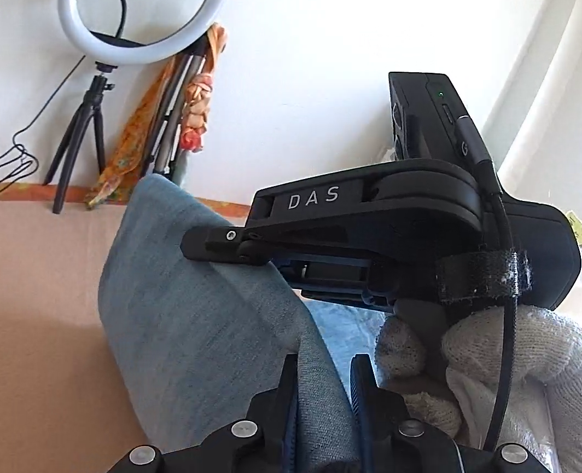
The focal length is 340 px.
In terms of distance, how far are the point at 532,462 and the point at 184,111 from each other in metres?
0.59

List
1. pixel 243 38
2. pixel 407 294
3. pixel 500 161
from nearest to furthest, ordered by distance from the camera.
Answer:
pixel 407 294, pixel 243 38, pixel 500 161

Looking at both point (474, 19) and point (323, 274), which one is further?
point (474, 19)

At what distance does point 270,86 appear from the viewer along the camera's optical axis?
0.68 metres

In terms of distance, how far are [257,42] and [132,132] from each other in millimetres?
298

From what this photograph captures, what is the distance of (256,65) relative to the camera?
2.076 ft

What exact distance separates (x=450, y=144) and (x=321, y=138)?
719mm

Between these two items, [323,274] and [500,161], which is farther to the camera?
[500,161]

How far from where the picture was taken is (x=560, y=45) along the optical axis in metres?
0.96

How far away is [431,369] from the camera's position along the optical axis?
11.8 cm

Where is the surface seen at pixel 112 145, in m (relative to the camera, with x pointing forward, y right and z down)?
(0.553, -0.334, -0.174)

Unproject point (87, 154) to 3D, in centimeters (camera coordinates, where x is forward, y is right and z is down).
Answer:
(53.0, -37.5, -15.9)

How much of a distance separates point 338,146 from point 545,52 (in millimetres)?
1121

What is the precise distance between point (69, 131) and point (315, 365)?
58.1 cm

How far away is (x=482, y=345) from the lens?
9.5 cm

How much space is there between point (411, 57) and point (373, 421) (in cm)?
97.6

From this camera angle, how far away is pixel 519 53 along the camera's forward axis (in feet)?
3.41

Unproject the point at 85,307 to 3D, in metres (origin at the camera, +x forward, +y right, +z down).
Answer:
(0.307, -0.221, 0.068)

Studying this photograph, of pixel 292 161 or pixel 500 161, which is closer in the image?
pixel 292 161

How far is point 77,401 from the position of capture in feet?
0.70

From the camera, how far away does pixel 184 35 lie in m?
0.46

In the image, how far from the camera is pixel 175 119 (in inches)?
20.70

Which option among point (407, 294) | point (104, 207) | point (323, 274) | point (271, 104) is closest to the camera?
point (407, 294)
